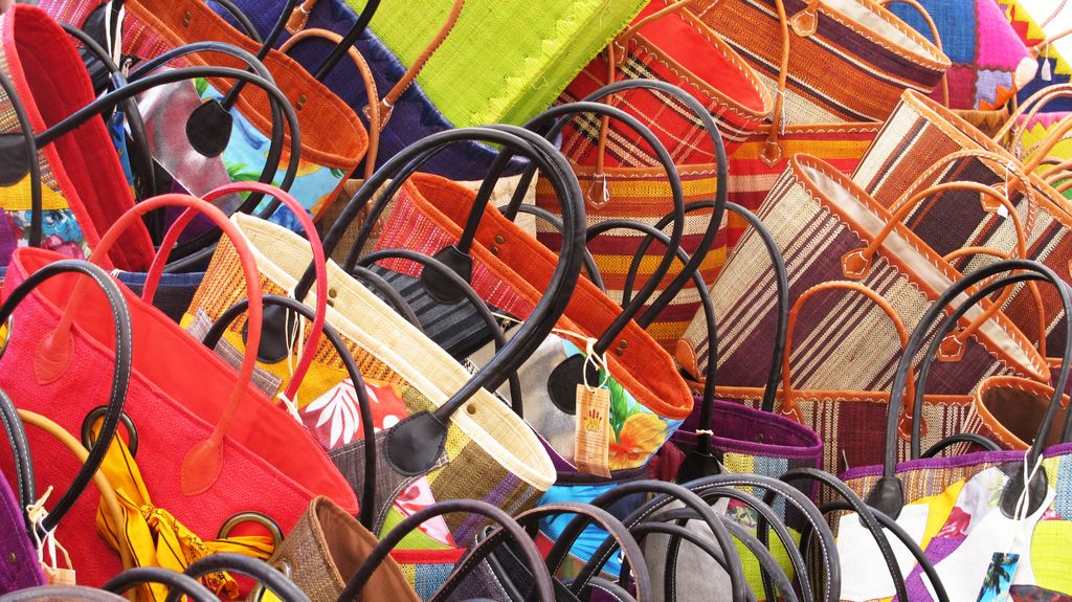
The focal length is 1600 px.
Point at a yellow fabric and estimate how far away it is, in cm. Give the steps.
Location: (163, 531)
Endpoints: (101, 469), (238, 592)
Span in the image = sqrt((238 - 101)**2 + (592 - 469)**2) = 184 px
Real span ~ 14.1 cm
Depth = focal length * real span / span in the image = 1600 * 14.1 / 184 = 122.6 cm
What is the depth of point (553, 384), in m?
1.60
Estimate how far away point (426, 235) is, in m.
1.67
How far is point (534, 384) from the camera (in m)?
1.61
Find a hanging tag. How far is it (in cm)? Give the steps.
Location: (592, 430)
Endpoints: (592, 388), (593, 473)
Span in the image = sqrt((593 - 592)**2 + (473 - 388)**2) = 85 px
Real span ~ 8.3 cm
Depth = focal length * real span / span in the image = 1600 * 8.3 / 85 = 156.2 cm
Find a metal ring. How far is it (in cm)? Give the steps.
Location: (255, 520)
Endpoints: (224, 522), (282, 529)
Span in the image = sqrt((282 - 224)**2 + (529 - 522)**2) = 58 px
Real span ~ 4.6 cm
Depth = focal length * real span / span in the image = 1600 * 4.6 / 58 = 126.9 cm
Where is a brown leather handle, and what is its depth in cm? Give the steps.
Location: (865, 255)
Endpoints: (880, 231), (1011, 289)
Span in the image = sqrt((1011 - 880)**2 + (289 - 231)**2) = 143 px
Real span ~ 17.0 cm
Depth = focal length * real span / span in the image = 1600 * 17.0 / 143 = 190.2 cm
